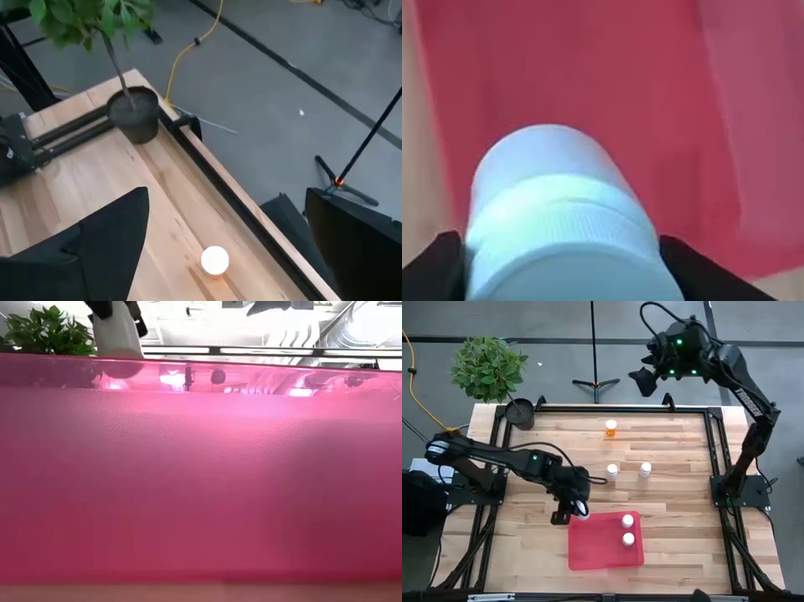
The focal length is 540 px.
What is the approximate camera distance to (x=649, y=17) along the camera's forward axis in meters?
0.322

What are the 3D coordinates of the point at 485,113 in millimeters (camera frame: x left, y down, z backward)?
(62, -20, -278)

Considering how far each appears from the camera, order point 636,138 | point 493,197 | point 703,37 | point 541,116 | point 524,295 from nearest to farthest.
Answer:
point 524,295 < point 493,197 < point 541,116 < point 636,138 < point 703,37

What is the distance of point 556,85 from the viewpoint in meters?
0.296

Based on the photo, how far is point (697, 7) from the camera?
335 millimetres

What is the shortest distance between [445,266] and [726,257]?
22.8 cm

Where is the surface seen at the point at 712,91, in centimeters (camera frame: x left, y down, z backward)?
(-6.3, -3.4, -33.3)

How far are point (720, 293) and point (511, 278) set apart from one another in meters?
0.031

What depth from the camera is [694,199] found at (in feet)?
1.054

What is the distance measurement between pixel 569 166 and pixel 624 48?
21.9 cm

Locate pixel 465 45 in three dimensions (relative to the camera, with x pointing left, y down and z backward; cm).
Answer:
(7.3, -5.5, -27.8)

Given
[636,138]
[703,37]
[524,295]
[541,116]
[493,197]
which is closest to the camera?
[524,295]

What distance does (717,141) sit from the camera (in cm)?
33.1

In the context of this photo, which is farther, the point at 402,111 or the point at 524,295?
the point at 402,111

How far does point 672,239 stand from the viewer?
0.356 feet

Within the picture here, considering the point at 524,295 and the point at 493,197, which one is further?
the point at 493,197

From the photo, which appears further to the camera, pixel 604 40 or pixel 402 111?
pixel 604 40

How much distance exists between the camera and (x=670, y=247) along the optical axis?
0.103 meters

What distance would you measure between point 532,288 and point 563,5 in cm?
24.4

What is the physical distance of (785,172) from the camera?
30.4 cm

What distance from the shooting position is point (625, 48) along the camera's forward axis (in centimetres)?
31.4

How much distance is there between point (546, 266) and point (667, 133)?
24.5cm

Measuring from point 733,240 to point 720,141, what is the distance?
5.9 cm
